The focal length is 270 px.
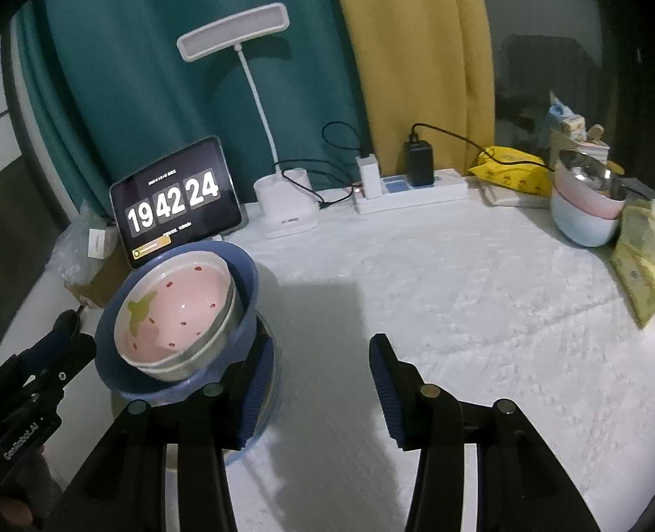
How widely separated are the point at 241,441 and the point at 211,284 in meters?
0.19

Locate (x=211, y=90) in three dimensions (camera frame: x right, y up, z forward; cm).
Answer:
(-19.6, 30.1, 34.9)

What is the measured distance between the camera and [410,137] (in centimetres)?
34.7

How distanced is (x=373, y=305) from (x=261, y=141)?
329 millimetres

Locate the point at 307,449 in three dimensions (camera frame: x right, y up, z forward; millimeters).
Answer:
(-16, -147, 175)

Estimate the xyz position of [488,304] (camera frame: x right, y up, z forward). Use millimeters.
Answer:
(166, -40, 236)

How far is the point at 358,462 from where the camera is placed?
0.16 metres

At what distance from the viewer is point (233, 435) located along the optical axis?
2.46 inches

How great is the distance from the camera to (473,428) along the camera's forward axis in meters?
0.06

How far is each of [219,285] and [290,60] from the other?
35.7 centimetres

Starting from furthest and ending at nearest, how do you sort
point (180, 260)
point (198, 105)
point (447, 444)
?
point (198, 105), point (180, 260), point (447, 444)

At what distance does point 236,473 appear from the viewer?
162 mm

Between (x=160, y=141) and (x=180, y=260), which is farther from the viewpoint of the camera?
(x=160, y=141)

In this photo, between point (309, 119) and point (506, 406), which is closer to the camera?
point (506, 406)

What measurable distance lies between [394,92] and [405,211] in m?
0.19

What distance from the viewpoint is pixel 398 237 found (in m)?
0.35

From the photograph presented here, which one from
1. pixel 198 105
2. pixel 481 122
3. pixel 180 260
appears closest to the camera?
pixel 180 260

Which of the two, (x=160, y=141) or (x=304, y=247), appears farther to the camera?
(x=160, y=141)

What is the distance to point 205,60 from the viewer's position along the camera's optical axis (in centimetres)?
30.0

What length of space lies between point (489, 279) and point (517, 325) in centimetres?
6.6

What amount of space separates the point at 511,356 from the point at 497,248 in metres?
0.15

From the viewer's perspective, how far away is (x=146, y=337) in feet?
0.65

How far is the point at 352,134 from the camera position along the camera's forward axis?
16.73 inches
